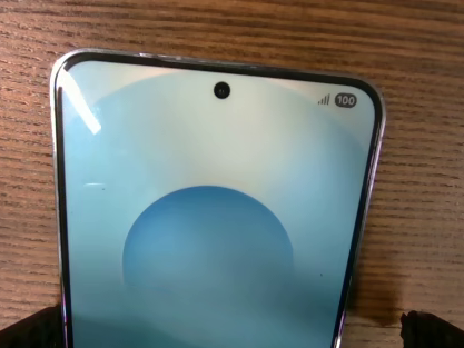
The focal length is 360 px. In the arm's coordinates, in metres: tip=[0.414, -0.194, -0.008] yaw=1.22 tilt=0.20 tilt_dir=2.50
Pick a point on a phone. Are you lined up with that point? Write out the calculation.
Phone: pixel (215, 153)
Where the gripper would land: (240, 324)
Error right in the image: about -0.006 m
Error up in the image: about 0.046 m
Image right, in the arm's axes = (cos(yaw), sin(yaw)) = (cos(1.22), sin(1.22)) = (0.344, 0.939)
Image up, in the arm's axes = (-sin(yaw), cos(yaw)) = (-0.939, 0.344)
Move = error right * image right + error up * image up = -0.006 * (0.344, 0.939) + 0.046 * (-0.939, 0.344) = (-0.045, 0.010) m
Goal = tip + move = (0.414, -0.194) + (-0.045, 0.010) = (0.369, -0.184) m
Distance to move = sqrt((-0.045)^2 + 0.010^2) = 0.046 m
Lined up (within 0.02 m)? 0.046 >= 0.02, so no
